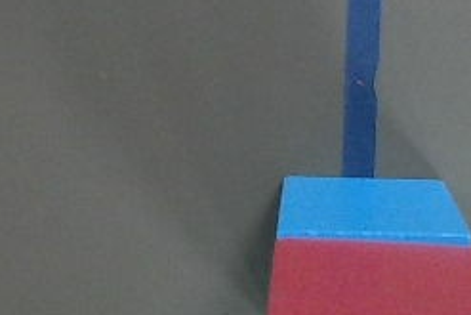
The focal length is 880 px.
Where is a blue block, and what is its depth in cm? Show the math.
Pixel: (414, 210)
Edges: (281, 205), (458, 213)
Apparent size = sqrt((458 - 281)^2 + (213 - 205)^2) = 177 px
Physical size: about 4.8 cm
Depth = focal length * physical size / apparent size = 880 * 4.8 / 177 = 23.9 cm
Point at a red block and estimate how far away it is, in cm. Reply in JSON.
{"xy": [332, 287], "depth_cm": 19.6}
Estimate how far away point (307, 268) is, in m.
0.20
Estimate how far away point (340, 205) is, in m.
0.24
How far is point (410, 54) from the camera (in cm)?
26.5
